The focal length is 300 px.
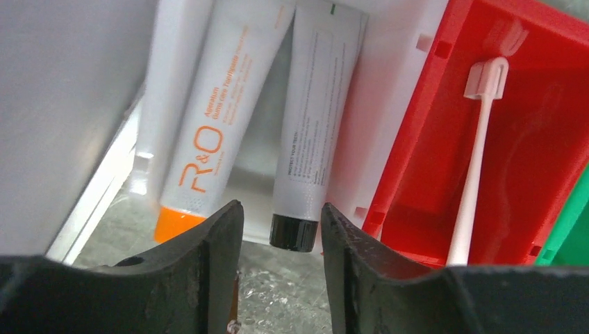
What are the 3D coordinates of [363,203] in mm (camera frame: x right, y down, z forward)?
(36, 18, 157)

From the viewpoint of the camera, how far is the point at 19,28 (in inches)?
6.89

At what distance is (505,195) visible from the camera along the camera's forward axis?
0.204 metres

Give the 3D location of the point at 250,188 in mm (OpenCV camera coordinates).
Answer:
(-32, 14, 225)

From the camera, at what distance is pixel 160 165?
0.474 feet

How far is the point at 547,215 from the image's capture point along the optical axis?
0.580 ft

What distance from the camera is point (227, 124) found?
0.163m

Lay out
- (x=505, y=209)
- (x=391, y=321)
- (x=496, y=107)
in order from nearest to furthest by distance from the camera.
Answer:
1. (x=391, y=321)
2. (x=505, y=209)
3. (x=496, y=107)

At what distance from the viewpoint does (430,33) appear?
0.134 m

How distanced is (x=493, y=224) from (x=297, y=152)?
0.493ft

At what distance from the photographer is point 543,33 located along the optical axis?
5.84 inches

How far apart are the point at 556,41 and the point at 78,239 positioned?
0.330 m

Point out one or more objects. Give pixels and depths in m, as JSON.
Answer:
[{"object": "black-capped tube", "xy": [316, 124], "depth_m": 0.174}, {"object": "red bin", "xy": [528, 174], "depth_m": 0.192}]

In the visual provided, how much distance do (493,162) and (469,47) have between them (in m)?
0.083

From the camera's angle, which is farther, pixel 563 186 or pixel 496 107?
pixel 496 107

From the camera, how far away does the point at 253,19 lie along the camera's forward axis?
0.176m

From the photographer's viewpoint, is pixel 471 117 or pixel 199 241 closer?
pixel 199 241

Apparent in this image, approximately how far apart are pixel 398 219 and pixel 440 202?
0.039 metres
